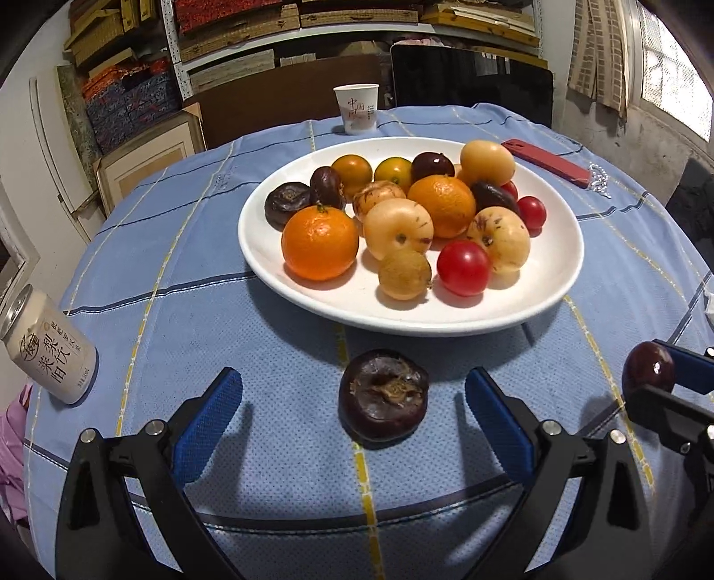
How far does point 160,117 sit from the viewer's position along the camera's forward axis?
867mm

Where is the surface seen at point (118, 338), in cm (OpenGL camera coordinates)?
(-19.5, -3.7, -16.4)

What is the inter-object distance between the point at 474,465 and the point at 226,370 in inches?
4.60

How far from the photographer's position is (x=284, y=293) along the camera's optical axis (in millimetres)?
124

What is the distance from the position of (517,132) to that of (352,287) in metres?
0.488

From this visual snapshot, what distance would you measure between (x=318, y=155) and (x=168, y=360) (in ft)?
0.754

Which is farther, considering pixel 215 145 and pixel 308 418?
pixel 215 145

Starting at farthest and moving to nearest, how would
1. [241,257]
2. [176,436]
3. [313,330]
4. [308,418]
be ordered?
[241,257], [313,330], [308,418], [176,436]

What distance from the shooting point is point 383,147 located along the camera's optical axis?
0.882ft

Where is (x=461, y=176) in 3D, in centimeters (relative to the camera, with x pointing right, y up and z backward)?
(8.2, 8.9, -18.4)

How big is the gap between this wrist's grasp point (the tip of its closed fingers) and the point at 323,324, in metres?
0.036

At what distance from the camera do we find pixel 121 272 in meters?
0.220

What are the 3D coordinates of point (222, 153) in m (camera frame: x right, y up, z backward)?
(-0.248, 0.268, -0.430)

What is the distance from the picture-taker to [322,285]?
15.8 centimetres

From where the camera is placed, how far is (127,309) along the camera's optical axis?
0.605 feet

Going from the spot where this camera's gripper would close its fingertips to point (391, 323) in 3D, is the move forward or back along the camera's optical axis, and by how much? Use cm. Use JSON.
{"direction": "back", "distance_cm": 2.4}

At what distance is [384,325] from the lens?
0.107m

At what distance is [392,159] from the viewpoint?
203 mm

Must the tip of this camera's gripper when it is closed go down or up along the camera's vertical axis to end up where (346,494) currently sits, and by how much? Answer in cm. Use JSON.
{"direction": "down", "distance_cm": 5.2}

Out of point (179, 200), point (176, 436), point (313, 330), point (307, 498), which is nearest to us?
point (176, 436)

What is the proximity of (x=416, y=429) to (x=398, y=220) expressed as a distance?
0.110 meters

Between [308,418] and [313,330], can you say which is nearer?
[308,418]

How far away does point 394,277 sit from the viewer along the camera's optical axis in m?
0.137

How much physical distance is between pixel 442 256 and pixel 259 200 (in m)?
0.147

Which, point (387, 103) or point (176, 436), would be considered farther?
point (387, 103)

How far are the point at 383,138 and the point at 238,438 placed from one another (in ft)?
0.994

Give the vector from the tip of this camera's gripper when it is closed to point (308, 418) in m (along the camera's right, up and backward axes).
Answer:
(-0.021, -0.026, 0.008)
